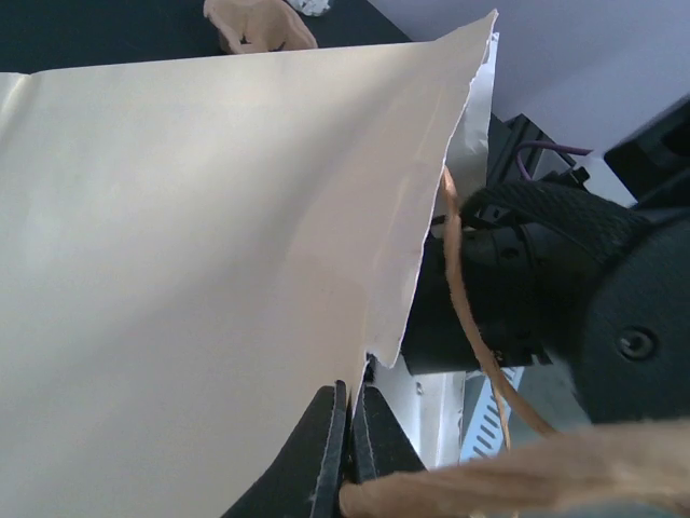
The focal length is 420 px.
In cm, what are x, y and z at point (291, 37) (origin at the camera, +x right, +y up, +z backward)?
(-5.9, 24.4, -45.6)

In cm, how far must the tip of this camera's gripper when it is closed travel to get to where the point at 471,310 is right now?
7.7

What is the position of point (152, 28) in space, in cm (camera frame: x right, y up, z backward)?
(-19.4, 23.3, -41.8)

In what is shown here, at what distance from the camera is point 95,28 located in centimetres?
38.8

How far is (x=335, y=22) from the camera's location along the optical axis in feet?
1.837

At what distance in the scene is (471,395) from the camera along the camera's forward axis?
0.405 meters

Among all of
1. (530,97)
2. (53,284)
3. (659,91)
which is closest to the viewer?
(53,284)

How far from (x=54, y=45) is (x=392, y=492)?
0.458 metres

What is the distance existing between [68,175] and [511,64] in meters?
0.625

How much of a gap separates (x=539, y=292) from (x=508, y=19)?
603 mm

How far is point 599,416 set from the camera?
8.1 cm

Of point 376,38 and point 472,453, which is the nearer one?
point 472,453

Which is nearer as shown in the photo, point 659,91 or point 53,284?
point 53,284

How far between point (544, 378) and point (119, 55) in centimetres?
53.7

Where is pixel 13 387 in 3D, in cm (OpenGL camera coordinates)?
(-17.5, -6.7, -22.0)

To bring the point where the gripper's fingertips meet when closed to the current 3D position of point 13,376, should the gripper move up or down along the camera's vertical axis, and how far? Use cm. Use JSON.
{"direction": "down", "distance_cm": 2.8}

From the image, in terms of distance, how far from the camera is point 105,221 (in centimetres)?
22.5

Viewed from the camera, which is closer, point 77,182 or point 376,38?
point 77,182

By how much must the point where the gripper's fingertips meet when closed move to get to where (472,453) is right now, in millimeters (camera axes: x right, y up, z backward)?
(113, -140, -282)

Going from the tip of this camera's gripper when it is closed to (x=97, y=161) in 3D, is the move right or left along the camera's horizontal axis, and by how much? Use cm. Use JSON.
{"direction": "left", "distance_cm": 14.0}

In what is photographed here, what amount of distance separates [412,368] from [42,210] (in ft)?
0.743

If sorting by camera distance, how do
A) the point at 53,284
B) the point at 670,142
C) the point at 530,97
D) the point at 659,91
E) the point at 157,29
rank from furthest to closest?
1. the point at 530,97
2. the point at 659,91
3. the point at 157,29
4. the point at 53,284
5. the point at 670,142

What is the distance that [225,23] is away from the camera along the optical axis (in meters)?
0.421

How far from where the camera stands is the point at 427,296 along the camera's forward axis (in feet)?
0.507

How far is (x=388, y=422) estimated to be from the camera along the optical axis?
0.072m

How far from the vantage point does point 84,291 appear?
223 millimetres

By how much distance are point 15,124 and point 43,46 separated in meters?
0.132
